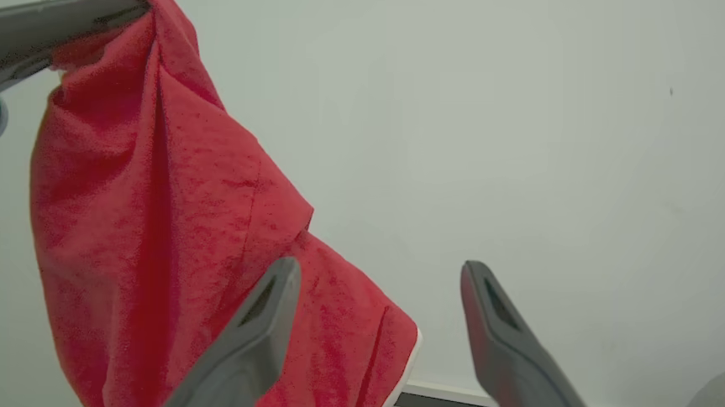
1. Between the surface at column 470, row 80 and the surface at column 197, row 18, which is nearer the lens?
surface at column 470, row 80
2. Q: distance between the surface at column 470, row 80 and the surface at column 620, row 342? (Unit: cm) Roughly is fine.
49
3. How far is the surface at column 390, row 58 from the surface at column 617, row 370? (Unit: cm) Roughly is fine.
65
